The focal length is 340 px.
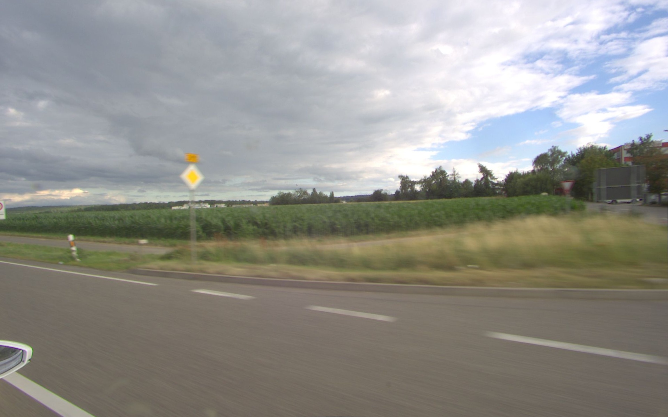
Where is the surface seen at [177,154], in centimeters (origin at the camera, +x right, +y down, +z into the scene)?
(-461, -170, 1001)

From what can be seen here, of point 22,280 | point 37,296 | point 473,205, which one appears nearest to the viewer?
point 37,296

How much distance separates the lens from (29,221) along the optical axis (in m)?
36.6

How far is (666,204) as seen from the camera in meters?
42.9

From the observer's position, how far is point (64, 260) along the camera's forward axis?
498 inches

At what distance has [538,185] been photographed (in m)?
66.5

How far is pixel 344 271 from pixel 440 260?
2839 millimetres

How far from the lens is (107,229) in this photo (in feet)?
92.4

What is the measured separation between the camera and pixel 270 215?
2414cm

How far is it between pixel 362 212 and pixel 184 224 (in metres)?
12.5

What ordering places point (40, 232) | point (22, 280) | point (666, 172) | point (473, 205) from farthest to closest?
point (666, 172) > point (40, 232) > point (473, 205) > point (22, 280)

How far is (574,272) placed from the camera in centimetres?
771

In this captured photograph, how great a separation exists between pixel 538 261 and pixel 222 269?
26.8ft

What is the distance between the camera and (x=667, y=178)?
43616 millimetres

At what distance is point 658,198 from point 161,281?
62.2 metres

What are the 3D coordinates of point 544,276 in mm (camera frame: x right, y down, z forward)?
(4539, 1268, 7370)

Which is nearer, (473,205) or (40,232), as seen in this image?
(473,205)

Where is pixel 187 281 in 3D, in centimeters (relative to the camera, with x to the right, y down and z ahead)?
(-361, 157, 841)

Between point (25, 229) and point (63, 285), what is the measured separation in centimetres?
4103

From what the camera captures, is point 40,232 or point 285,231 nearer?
point 285,231

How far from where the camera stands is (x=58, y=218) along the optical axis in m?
33.0

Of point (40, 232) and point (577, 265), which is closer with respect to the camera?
point (577, 265)

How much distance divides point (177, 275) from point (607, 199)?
81.5 feet
